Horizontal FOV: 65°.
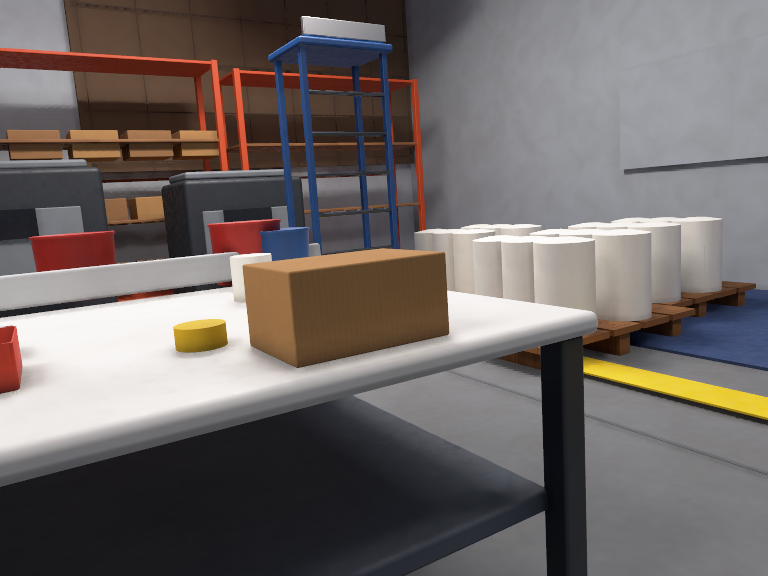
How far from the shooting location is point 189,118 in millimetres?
7703

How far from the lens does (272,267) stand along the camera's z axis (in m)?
1.049

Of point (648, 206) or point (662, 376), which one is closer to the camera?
point (662, 376)

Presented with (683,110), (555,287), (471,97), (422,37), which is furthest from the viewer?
(422,37)

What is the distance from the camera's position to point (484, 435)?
8.625 feet

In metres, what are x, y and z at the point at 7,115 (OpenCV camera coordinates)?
(-4.224, -1.935, 6.752)

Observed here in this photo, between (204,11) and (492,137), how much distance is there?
405.8 cm

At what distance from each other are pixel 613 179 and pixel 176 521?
6.257 metres

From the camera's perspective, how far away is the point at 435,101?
8.968m

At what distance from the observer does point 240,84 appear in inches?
264.08

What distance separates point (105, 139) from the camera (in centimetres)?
613.3

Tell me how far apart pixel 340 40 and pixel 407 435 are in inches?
139.19

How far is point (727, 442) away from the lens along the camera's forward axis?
7.865 feet

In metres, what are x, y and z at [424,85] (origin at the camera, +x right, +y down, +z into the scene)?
(0.615, -3.075, 9.138)

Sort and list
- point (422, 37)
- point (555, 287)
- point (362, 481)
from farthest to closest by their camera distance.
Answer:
point (422, 37) > point (555, 287) > point (362, 481)

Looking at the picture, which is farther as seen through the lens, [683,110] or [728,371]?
[683,110]

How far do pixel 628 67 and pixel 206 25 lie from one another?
514.7cm

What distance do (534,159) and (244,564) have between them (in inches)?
276.23

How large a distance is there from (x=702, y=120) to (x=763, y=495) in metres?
4.605

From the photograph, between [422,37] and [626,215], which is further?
[422,37]

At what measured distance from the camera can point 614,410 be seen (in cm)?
281.9

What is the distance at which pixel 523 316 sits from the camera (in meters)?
1.276

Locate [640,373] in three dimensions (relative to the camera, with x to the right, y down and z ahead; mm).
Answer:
(1376, 459, 3229)
